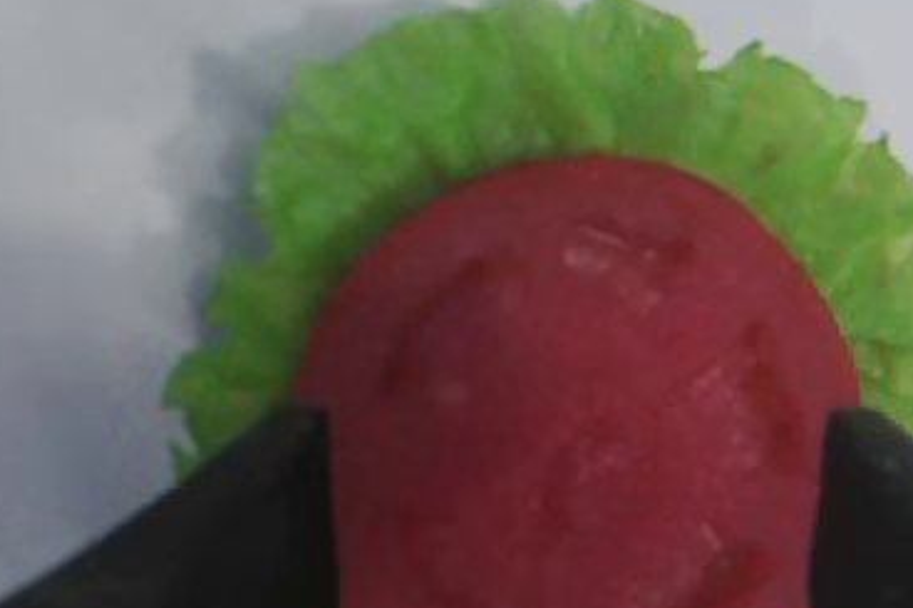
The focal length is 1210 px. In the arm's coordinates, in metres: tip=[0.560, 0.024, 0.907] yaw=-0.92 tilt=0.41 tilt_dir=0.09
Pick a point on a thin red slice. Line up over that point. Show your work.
Thin red slice: pixel (574, 373)
Where the gripper would land: (541, 458)
Error right in the image ≈ 0.004 m
Error up in the image ≈ 0.009 m
Image right, in the arm's axes = (cos(yaw), sin(yaw)) = (cos(-0.92), sin(-0.92)) = (0.606, -0.796)
Image up, in the arm's axes = (-sin(yaw), cos(yaw)) = (0.796, 0.606)
Move = error right × image right + error up × image up = 0.004 × (0.606, -0.796) + 0.009 × (0.796, 0.606) = (0.010, 0.002) m
New position = tip + move = (0.560, 0.024) + (0.010, 0.002) = (0.570, 0.026) m
Length of the move = √(0.010² + 0.002²) = 0.010 m
Already lined up (within 0.02 m)? 0.010 < 0.02, so yes
